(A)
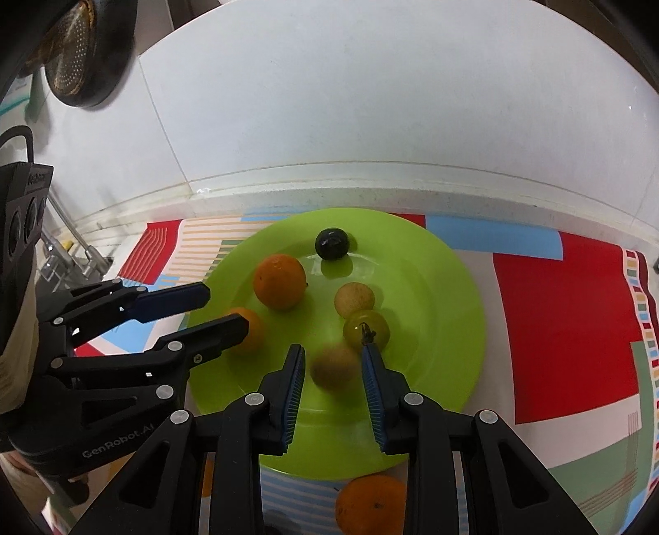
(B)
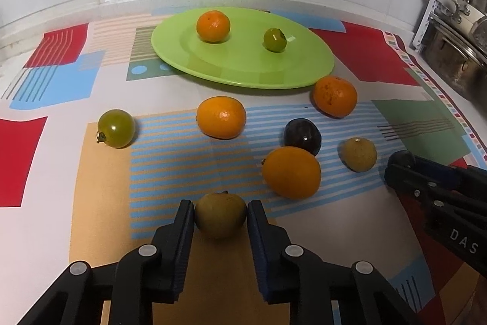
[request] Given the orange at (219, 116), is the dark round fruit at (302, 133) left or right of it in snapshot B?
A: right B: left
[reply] A
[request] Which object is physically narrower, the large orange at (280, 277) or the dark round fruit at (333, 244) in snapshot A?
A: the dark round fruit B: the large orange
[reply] A
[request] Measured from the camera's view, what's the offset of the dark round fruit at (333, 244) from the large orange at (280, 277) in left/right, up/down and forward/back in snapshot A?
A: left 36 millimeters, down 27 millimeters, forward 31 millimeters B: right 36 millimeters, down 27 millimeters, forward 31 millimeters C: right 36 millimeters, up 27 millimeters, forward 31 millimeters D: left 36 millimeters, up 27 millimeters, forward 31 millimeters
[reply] C
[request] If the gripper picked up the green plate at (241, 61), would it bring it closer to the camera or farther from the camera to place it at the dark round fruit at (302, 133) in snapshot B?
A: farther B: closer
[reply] B
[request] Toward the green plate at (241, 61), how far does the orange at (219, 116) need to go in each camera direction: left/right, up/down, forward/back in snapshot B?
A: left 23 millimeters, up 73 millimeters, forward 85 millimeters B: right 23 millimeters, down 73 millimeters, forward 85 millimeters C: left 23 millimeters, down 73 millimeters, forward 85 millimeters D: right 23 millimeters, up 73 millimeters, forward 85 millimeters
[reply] D
